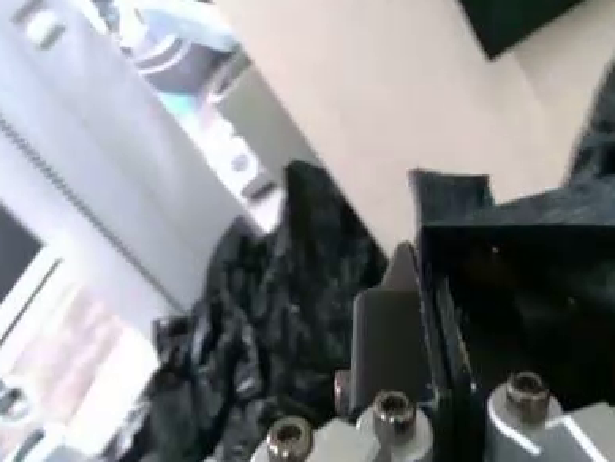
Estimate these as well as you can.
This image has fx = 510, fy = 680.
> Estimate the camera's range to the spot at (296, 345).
37.8 inches
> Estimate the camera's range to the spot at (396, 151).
30.3 inches
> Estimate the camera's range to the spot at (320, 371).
37.6 inches
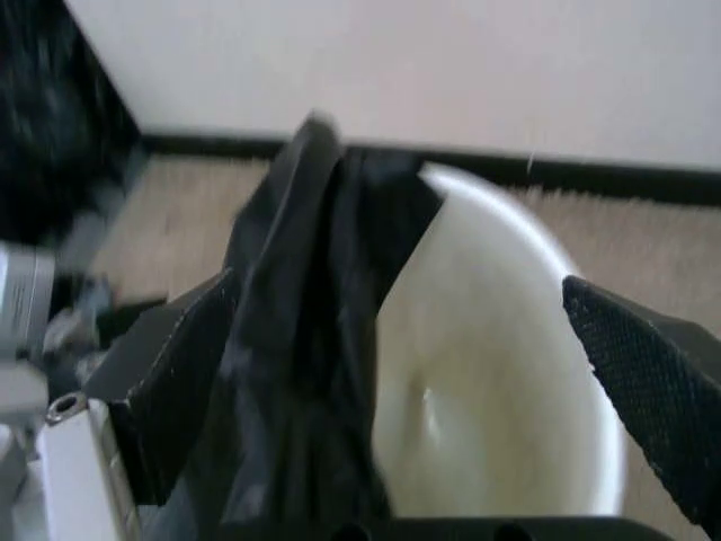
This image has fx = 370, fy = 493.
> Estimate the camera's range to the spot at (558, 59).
18.4 inches
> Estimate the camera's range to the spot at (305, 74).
23.3 inches
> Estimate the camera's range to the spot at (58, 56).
26.8 inches
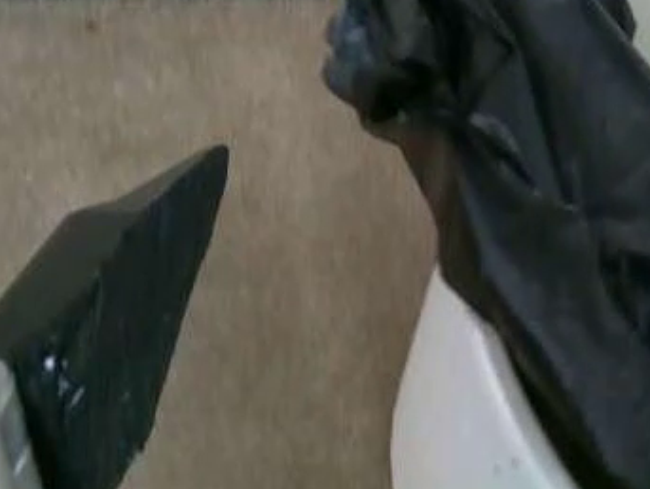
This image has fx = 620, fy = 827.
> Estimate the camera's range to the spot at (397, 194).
22.2 inches
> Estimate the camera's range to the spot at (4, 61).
22.2 inches
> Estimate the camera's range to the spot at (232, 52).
23.6 inches
